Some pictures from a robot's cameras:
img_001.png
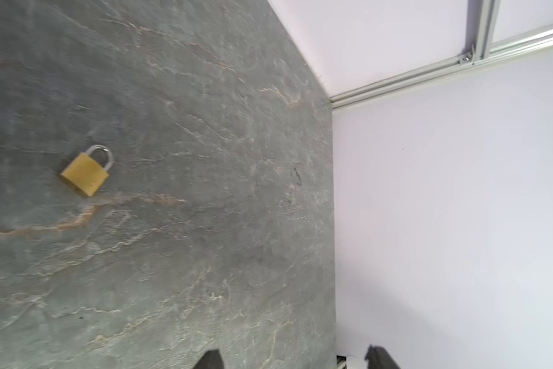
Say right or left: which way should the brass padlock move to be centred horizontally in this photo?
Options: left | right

right

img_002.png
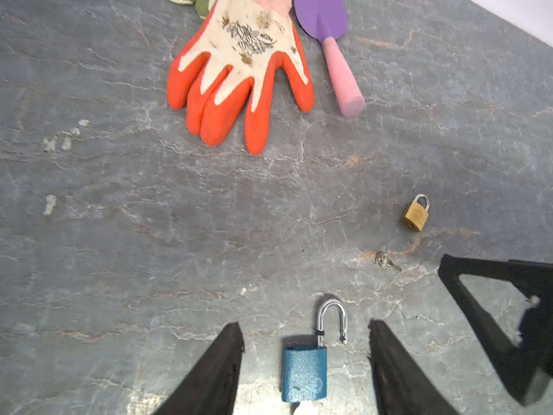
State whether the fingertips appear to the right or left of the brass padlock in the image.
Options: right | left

left

